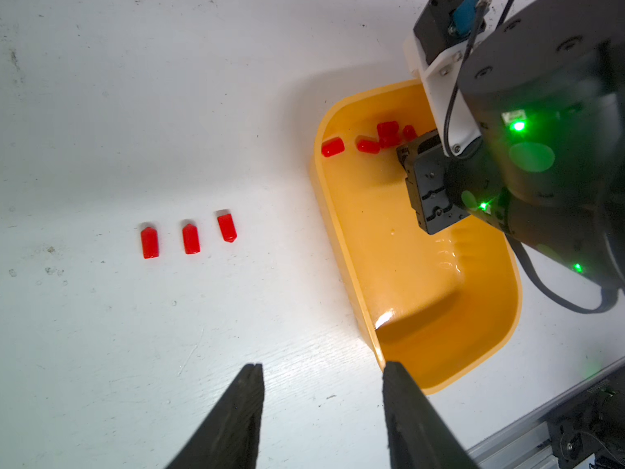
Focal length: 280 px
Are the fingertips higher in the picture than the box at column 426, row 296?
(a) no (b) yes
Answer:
(a)
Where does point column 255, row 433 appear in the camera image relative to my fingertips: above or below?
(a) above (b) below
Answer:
(b)
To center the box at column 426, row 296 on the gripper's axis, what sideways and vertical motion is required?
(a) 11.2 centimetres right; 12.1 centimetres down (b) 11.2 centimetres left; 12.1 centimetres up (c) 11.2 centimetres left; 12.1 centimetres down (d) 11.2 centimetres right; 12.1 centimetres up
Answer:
(a)
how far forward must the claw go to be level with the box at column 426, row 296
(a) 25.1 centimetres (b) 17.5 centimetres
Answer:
(b)
